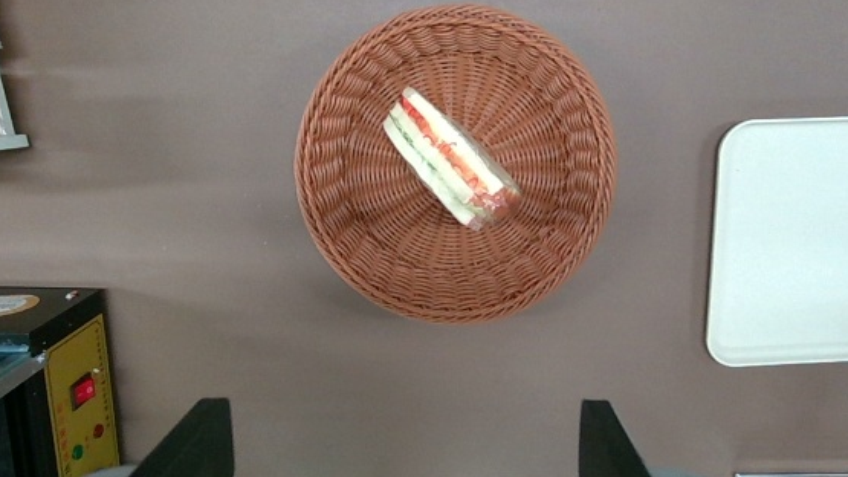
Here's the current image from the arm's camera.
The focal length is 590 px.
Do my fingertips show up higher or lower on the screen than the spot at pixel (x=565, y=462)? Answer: The fingertips are higher in the image.
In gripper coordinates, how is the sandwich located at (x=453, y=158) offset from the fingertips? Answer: For the tool tip to get to the sandwich located at (x=453, y=158), move it 12 mm right, 47 mm up and 342 mm forward.
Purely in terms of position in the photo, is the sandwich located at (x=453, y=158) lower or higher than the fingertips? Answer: The sandwich located at (x=453, y=158) is higher in the photo.
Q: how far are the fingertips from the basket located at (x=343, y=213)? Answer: The gap between the jaw tips and the basket located at (x=343, y=213) is about 433 mm.
